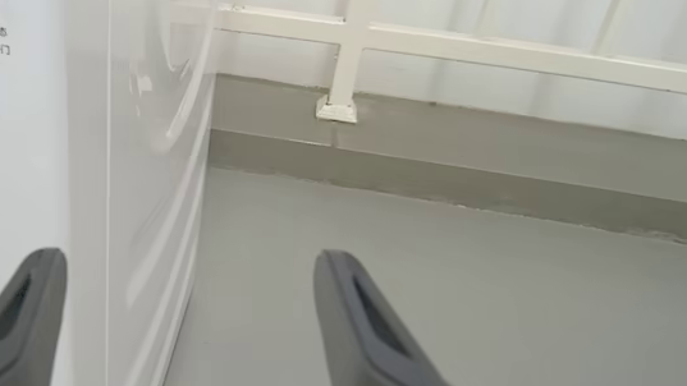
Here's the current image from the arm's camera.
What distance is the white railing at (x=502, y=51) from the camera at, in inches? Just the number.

48.5

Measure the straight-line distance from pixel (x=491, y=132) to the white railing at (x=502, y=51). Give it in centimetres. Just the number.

16.6

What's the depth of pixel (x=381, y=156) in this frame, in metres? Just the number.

1.162

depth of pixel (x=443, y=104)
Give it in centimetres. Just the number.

140.6

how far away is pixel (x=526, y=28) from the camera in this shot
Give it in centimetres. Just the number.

131.5

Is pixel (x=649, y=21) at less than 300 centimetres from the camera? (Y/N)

Y

